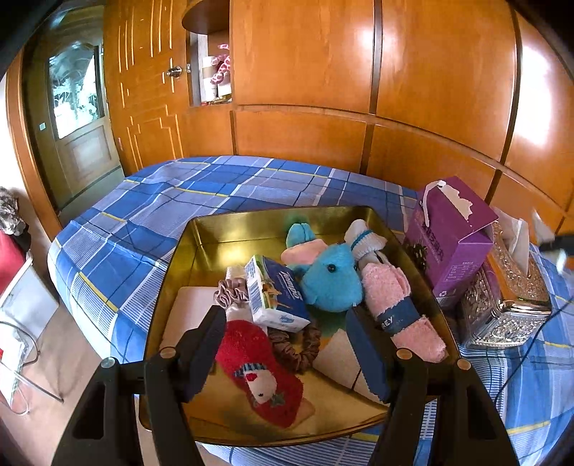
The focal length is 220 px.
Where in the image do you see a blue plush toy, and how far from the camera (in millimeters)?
[330, 280], 211 millimeters

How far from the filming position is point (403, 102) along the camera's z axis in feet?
1.23

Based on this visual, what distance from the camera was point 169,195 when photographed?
0.46 meters

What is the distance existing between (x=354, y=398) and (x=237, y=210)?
0.35 m

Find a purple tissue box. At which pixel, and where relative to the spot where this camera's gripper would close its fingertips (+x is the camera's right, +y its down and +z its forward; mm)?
(448, 236), offset (159, -48, 40)

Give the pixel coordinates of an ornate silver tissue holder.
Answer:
(502, 305)

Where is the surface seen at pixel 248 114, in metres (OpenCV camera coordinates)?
(-0.105, -0.389, 0.540)

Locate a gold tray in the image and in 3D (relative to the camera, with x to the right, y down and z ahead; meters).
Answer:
(215, 229), at (-0.104, -0.031, 0.317)

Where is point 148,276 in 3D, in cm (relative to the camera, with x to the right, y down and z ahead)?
(-20.0, 3.8, 27.7)

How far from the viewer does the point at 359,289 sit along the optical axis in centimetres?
21.3

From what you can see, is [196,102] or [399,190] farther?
[196,102]

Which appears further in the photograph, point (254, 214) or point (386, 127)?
point (386, 127)

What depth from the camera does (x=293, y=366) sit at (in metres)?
0.18

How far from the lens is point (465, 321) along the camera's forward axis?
7.61 inches

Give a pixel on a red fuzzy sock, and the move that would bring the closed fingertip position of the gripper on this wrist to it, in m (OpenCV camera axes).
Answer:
(258, 369), offset (-0.020, 0.054, 0.016)

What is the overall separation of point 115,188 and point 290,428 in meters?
0.76

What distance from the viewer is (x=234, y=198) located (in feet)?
1.42

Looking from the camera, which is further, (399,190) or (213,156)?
(213,156)

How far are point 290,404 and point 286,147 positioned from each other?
0.59 m

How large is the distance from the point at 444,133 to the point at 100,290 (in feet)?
2.52

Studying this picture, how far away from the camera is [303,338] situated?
0.21 metres

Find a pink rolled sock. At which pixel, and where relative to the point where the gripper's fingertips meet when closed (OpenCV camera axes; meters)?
[391, 305], offset (0.103, 0.018, 0.061)

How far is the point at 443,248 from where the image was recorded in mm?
180
